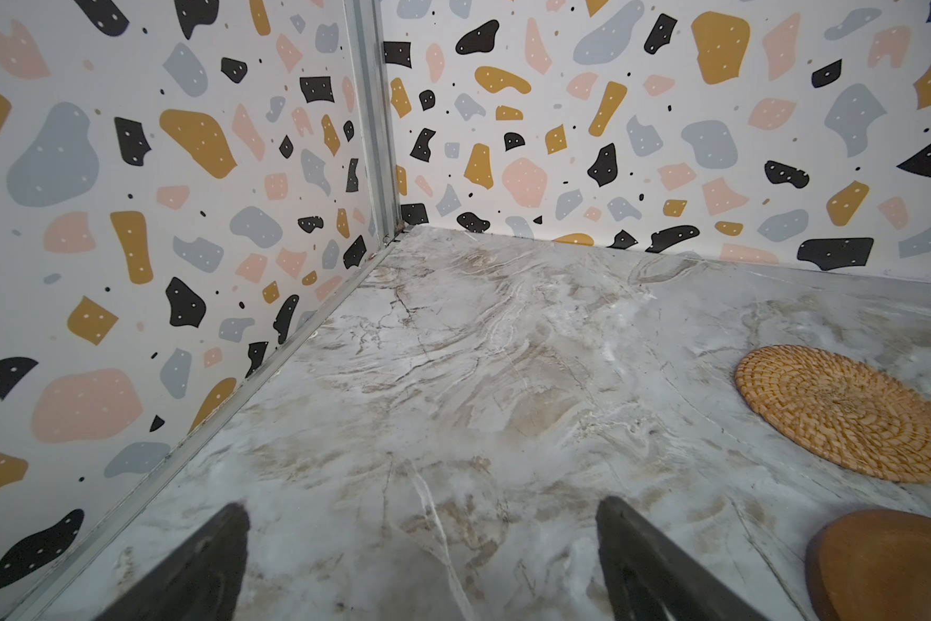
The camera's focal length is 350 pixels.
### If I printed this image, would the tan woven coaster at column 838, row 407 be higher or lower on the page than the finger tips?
higher

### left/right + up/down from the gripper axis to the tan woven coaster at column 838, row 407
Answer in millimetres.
right: 277 mm; down: 62 mm

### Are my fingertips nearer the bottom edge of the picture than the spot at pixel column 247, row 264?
yes

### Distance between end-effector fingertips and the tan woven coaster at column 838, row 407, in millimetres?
308 mm

